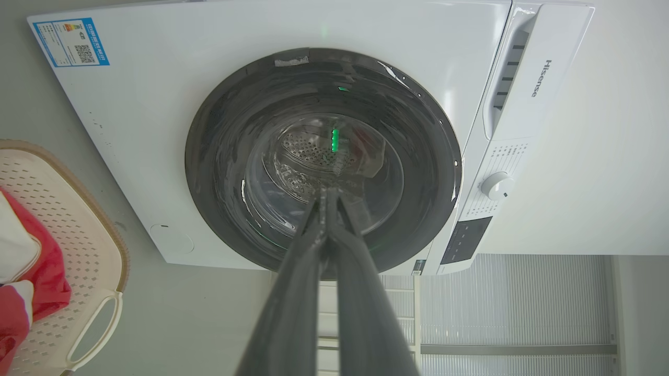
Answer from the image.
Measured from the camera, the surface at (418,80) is 0.335 m away.
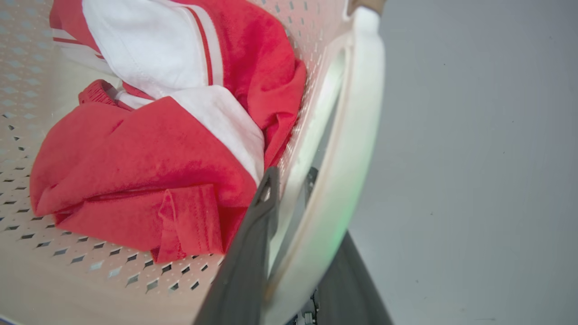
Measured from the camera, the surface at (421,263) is 0.301 m away.
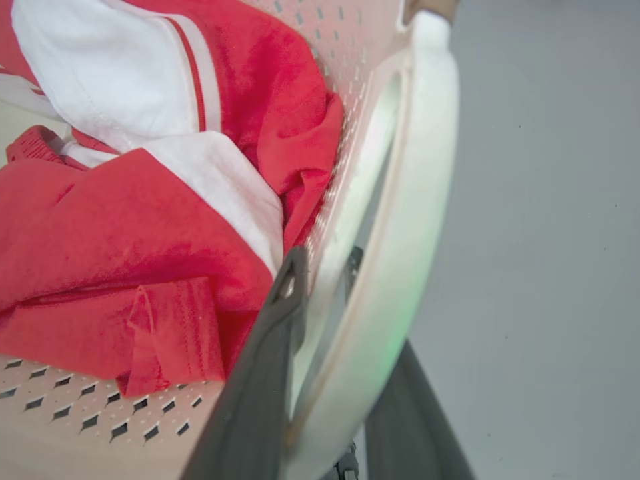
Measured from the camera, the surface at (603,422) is 0.345 m away.
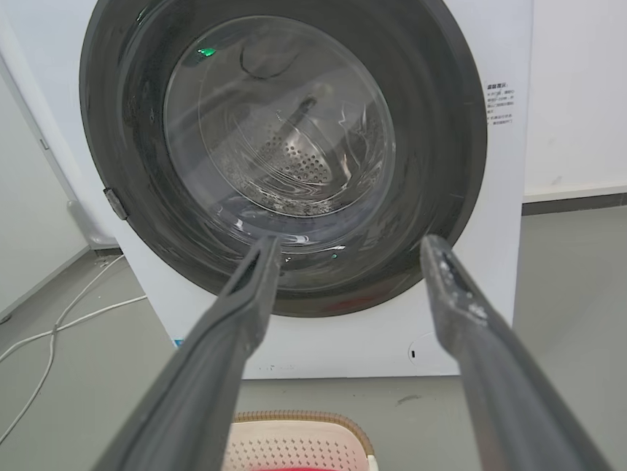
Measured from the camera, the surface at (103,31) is 0.411 m away.
